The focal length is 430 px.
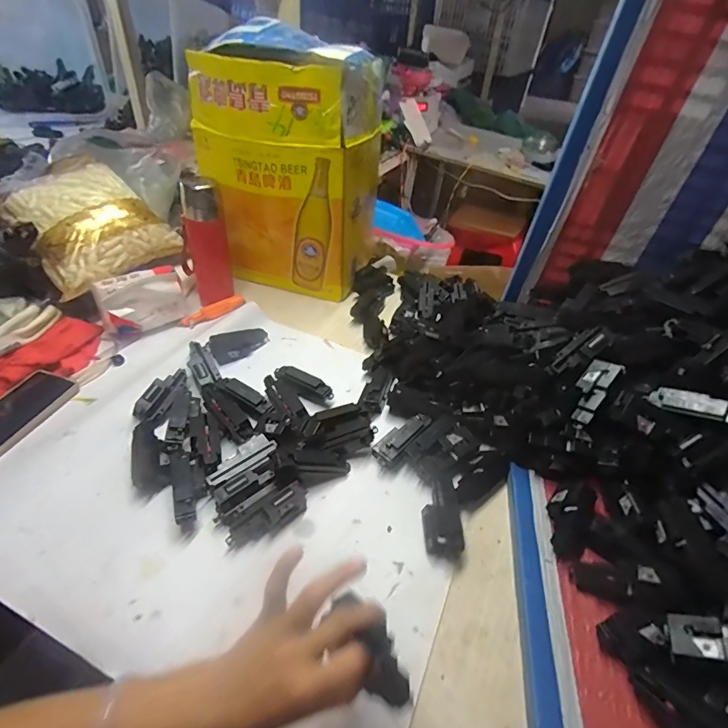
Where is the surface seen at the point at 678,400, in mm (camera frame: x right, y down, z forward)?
(366, 42, 500)

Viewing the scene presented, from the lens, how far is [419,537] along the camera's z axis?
51.4 cm

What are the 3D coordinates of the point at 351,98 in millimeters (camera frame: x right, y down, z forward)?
(-21, -433, 702)

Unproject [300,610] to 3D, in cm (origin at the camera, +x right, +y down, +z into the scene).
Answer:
(-4.5, 17.4, 30.3)

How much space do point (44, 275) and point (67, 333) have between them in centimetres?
10.2

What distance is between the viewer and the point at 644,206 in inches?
26.29

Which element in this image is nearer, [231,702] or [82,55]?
[231,702]

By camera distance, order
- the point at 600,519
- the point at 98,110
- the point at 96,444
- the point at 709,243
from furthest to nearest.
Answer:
the point at 98,110, the point at 709,243, the point at 96,444, the point at 600,519

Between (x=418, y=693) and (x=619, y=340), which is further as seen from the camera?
(x=619, y=340)

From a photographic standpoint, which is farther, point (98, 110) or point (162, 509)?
point (98, 110)

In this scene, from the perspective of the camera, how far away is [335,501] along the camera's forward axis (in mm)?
541

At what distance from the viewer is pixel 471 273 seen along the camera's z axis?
1.099 metres

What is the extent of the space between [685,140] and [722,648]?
0.625 metres

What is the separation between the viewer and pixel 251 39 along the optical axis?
682 millimetres

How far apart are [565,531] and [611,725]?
0.561 ft

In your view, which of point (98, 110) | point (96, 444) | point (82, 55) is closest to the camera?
point (96, 444)

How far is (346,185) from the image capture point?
2.503 ft

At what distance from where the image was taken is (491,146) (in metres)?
1.809

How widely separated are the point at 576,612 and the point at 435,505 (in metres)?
0.176

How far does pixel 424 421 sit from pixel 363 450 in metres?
0.095

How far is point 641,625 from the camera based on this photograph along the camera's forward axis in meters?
0.410

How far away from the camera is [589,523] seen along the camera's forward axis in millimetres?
494

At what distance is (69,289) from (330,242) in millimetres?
443
